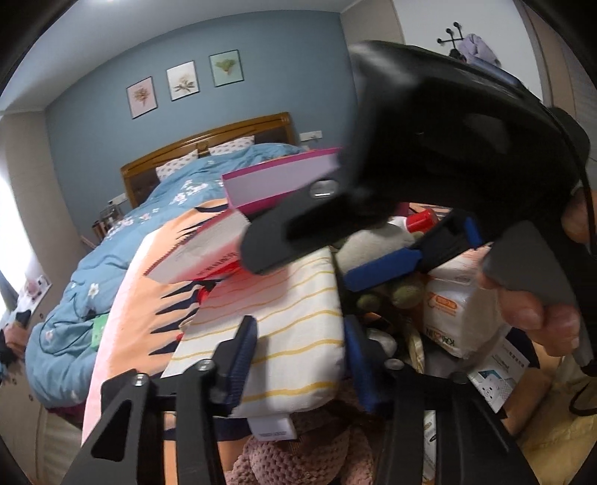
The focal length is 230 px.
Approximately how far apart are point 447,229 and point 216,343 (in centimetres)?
16.1

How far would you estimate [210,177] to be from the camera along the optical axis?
1.511 metres

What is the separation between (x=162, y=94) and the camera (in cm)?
148.9

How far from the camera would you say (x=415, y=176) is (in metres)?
0.048

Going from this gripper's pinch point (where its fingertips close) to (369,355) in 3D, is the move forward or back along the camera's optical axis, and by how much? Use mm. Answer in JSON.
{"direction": "back", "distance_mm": 51}

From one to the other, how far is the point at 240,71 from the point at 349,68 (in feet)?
4.007

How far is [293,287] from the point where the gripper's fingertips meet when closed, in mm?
29

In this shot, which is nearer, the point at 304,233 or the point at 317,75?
the point at 304,233

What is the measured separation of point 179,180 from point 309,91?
162.7 centimetres

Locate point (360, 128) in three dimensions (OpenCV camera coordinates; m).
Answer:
(0.012, -0.027, 0.039)

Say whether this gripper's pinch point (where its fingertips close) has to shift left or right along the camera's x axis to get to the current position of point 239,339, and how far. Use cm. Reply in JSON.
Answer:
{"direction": "left", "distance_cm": 2.6}

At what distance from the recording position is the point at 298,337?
10.9 cm

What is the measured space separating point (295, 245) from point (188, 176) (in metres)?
1.815

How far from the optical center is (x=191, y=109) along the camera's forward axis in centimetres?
169.3

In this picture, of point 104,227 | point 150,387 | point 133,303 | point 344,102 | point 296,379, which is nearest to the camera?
point 150,387

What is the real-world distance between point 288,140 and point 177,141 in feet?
3.726

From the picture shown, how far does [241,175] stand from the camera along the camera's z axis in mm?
454

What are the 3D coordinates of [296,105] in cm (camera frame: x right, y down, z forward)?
(-3.9, -164.8, 199.6)

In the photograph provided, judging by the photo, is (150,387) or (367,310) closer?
(150,387)

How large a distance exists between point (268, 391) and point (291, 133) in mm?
2411

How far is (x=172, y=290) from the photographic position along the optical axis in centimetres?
33.0

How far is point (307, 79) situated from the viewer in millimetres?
1864

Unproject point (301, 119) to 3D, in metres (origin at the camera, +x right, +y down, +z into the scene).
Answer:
(0.012, -1.516, 2.099)

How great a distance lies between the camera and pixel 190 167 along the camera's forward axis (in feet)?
5.269

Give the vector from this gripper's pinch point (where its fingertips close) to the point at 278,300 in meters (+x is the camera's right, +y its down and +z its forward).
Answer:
(-0.014, -0.010, 0.018)

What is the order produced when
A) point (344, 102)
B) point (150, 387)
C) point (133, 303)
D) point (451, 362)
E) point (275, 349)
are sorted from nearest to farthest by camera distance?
point (150, 387), point (275, 349), point (451, 362), point (133, 303), point (344, 102)
